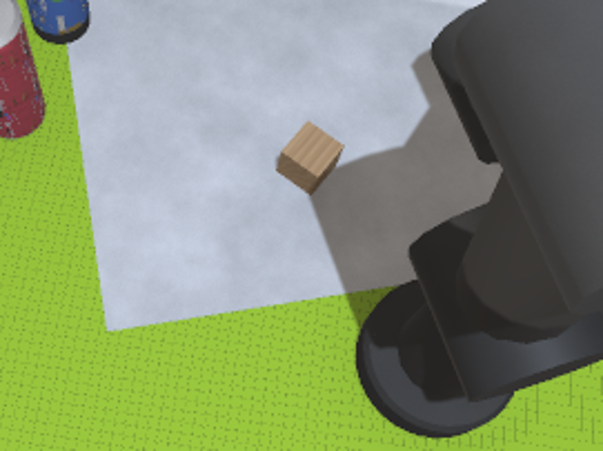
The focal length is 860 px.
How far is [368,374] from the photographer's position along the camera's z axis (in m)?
0.62

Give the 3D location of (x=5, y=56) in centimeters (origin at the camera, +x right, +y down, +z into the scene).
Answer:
(-20.3, -11.6, 57.4)

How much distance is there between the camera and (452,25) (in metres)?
0.65

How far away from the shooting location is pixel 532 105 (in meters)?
0.27

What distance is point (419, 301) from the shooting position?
2.101 ft

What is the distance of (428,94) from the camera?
748mm

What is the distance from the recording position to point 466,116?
25.44 inches

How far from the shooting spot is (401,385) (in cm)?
61.5

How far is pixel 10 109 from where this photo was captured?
63.4 centimetres

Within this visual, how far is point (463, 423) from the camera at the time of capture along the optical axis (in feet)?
2.01
